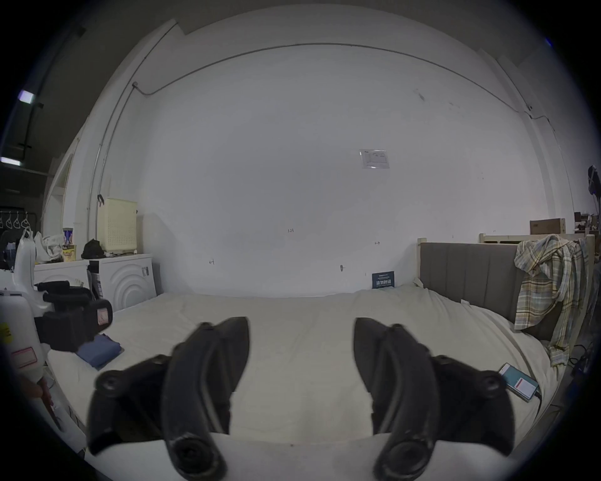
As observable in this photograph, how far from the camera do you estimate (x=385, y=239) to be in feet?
3.86

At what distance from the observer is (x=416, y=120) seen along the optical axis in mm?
1137

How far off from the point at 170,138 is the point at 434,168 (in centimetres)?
253.6

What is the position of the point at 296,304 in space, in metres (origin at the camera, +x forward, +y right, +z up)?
(1.011, -0.020, -0.376)

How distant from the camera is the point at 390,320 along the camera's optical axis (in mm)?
651

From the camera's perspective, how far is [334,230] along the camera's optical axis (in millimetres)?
1206

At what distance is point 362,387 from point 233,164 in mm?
1508

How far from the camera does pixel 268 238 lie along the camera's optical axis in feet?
4.07

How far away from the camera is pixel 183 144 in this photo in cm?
131.0

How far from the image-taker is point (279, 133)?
1.24m

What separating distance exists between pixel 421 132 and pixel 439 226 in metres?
0.84

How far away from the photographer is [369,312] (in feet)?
2.56

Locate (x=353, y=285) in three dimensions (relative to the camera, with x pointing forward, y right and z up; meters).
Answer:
(1.191, 0.375, -0.315)

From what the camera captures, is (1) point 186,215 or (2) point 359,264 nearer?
(2) point 359,264

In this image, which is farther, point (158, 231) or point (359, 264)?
point (158, 231)

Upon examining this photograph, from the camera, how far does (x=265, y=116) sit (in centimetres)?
124.4

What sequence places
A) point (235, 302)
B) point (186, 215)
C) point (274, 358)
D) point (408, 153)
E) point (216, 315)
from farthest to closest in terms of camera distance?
point (186, 215) > point (408, 153) > point (235, 302) > point (216, 315) > point (274, 358)

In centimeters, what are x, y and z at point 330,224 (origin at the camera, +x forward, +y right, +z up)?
(120.8, 20.7, 11.2)

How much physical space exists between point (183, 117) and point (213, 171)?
908 millimetres

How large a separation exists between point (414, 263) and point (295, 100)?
5.393 ft

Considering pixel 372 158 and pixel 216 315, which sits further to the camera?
pixel 372 158

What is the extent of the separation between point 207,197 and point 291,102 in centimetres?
107.9

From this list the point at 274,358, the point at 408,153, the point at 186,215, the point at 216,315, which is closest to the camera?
the point at 274,358
